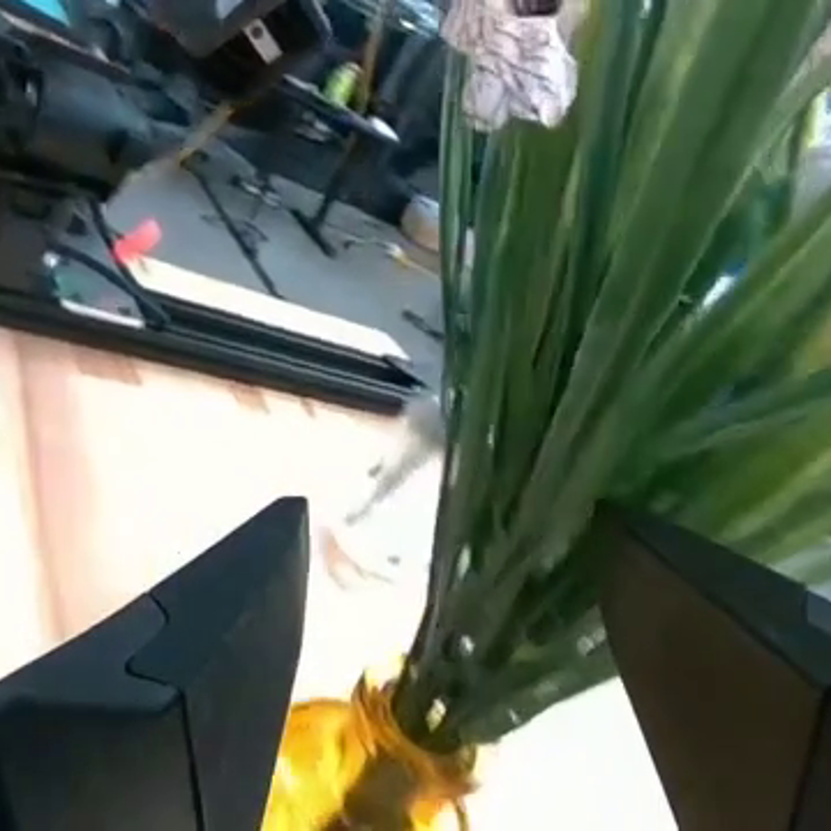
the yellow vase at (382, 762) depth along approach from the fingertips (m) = 0.013
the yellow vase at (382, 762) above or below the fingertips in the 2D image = below
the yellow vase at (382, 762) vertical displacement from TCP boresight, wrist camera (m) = 0.056 down
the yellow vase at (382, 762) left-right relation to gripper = left
